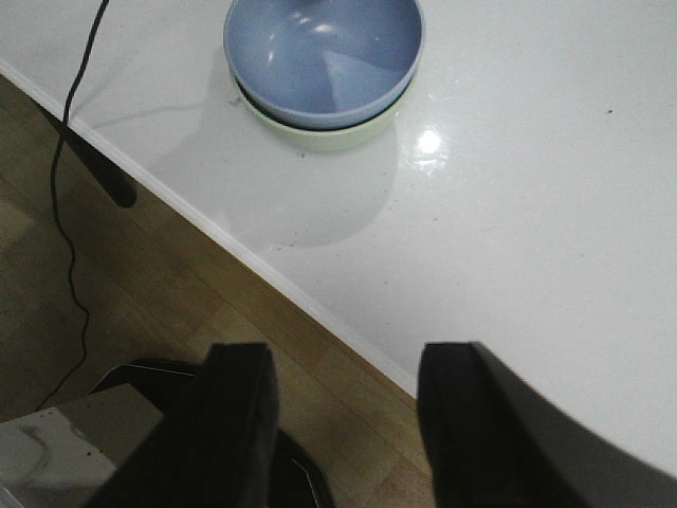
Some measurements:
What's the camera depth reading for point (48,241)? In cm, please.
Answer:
123.9
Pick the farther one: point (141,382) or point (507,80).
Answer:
point (141,382)
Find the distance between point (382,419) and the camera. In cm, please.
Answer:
107.5
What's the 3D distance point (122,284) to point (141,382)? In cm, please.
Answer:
28.4
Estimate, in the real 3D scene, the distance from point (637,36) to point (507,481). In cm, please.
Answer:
48.1
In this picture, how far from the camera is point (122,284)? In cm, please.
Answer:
119.7
